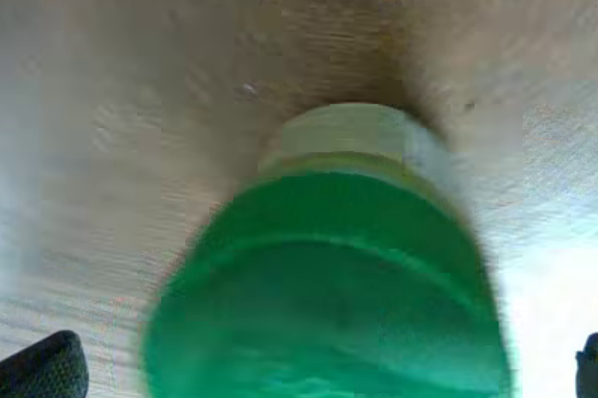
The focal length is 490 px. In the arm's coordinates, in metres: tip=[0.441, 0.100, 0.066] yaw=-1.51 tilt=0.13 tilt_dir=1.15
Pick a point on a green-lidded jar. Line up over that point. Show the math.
Green-lidded jar: at (324, 347)
Going straight down, the gripper lands at: (324, 360)
Gap right in the image ≈ 0.001 m
Gap up in the image ≈ 0.013 m
Image right, in the arm's axes = (cos(yaw), sin(yaw)) = (cos(-1.51), sin(-1.51)) = (0.061, -0.998)
Image up, in the arm's axes = (-sin(yaw), cos(yaw)) = (0.998, 0.061)
Move = gap right · image right + gap up · image up = 0.001 · (0.061, -0.998) + 0.013 · (0.998, 0.061) = (0.013, 0.000) m
Goal = tip + move = (0.441, 0.100) + (0.013, 0.000) = (0.454, 0.100) m
Distance to move = √(0.013² + 0.000²) = 0.013 m
Lined up already (within 0.02 m)? 0.013 < 0.02, so yes
